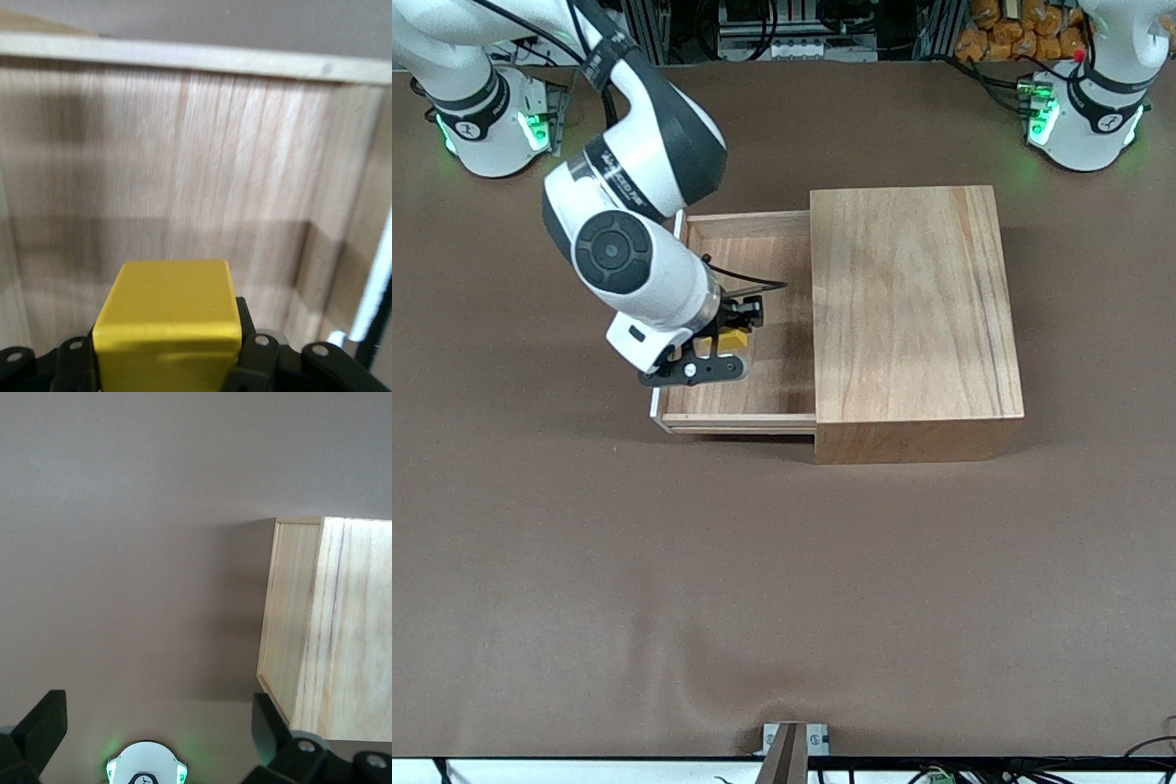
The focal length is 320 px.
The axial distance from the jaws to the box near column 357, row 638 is 296 millimetres.
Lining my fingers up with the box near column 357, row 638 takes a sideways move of 271 millimetres right.
